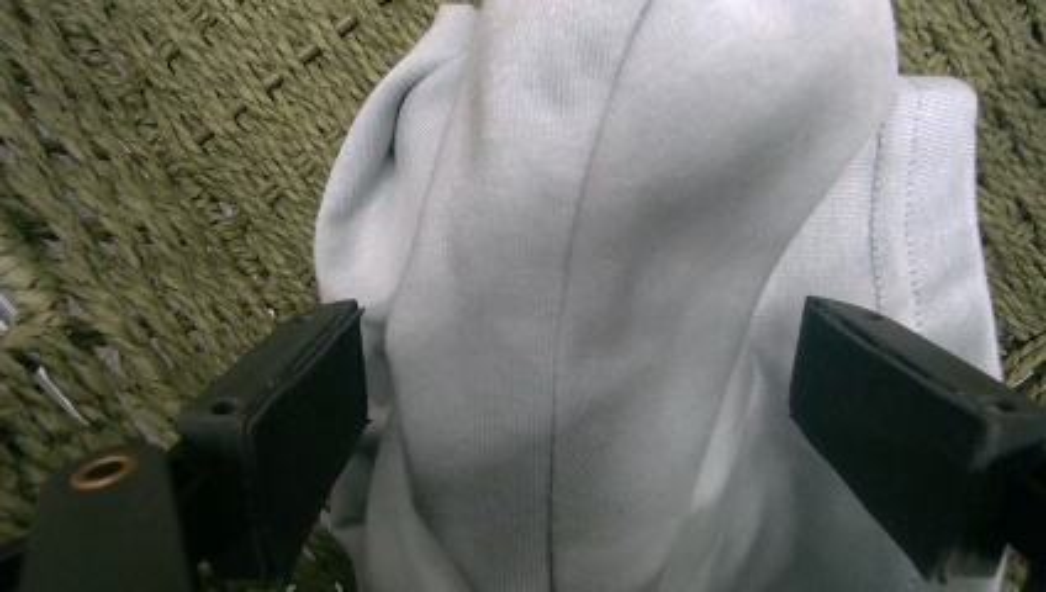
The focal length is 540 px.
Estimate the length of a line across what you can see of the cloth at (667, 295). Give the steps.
True size: about 11.9 cm
Endpoints: (321, 295), (988, 295)
Size in pixels = 988 - 321 = 667 px
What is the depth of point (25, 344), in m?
0.081
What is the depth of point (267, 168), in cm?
15.0
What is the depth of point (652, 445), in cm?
8.0
